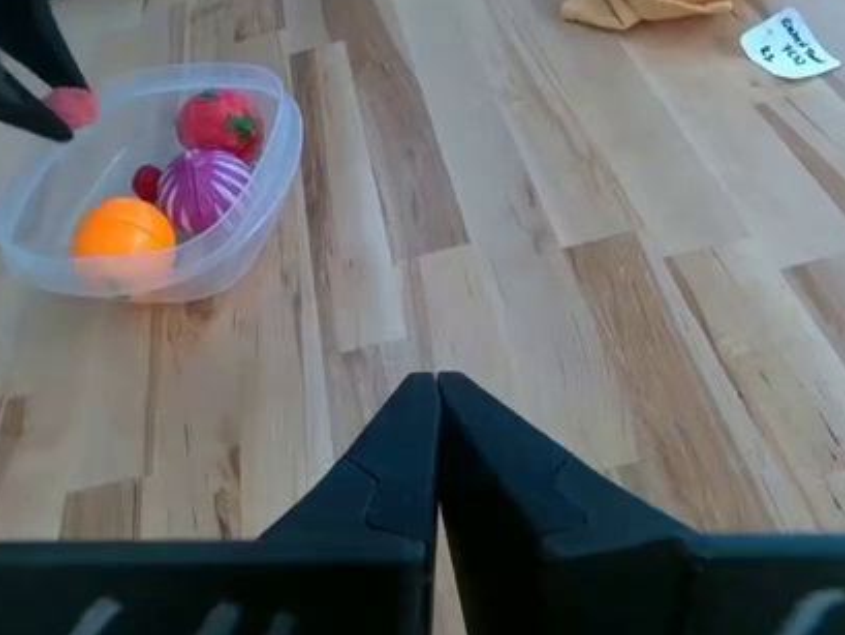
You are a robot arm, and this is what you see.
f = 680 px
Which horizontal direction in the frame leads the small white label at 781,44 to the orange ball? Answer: left
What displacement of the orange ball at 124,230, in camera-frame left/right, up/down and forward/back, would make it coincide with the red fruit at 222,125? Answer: right by 1.5 inches, up by 2.6 inches, forward by 1.9 inches
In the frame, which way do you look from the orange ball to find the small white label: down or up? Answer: up
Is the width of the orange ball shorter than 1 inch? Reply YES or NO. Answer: NO
